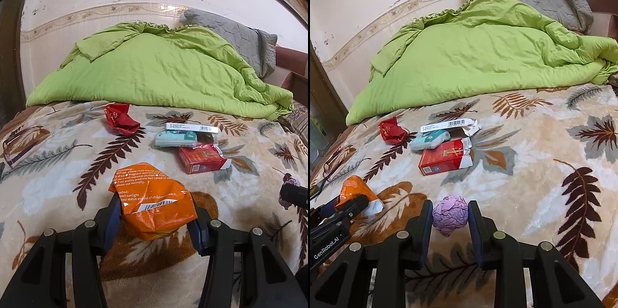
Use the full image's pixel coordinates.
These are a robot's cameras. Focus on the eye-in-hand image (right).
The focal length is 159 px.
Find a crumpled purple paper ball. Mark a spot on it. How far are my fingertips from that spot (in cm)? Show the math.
Where the fingertips would meet: pixel (450, 207), depth ≈ 12.9 cm
Crumpled purple paper ball: pixel (450, 214), depth ≈ 11.2 cm
Ahead = object depth − fingertip depth = 11.2 − 12.9 = -1.7 cm
Right of the fingertips ≈ 0.0 cm
Down from the fingertips ≈ 0.0 cm
Straight-line distance = √(ahead² + right² + down²) = √((-1.7)² + 0.0² + 0.0²) = 1.7 cm
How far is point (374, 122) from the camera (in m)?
0.557
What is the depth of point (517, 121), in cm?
28.6
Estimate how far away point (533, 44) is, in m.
0.391
